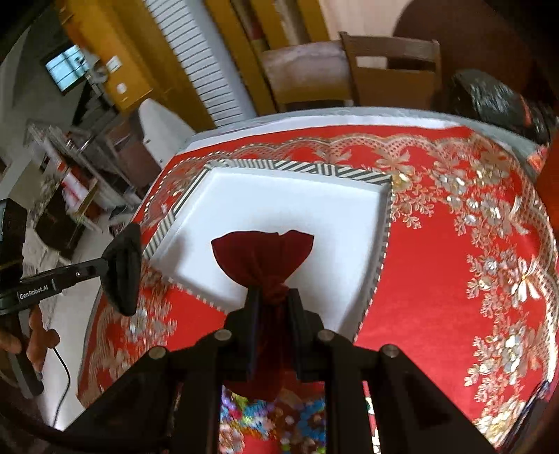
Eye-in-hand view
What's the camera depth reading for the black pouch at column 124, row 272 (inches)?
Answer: 7.6 inches
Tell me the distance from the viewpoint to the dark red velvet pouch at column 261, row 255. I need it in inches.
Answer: 5.2 inches
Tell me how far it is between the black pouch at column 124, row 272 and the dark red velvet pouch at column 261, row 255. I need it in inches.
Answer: 6.6 inches
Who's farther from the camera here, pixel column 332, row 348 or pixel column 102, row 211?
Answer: Pixel column 102, row 211
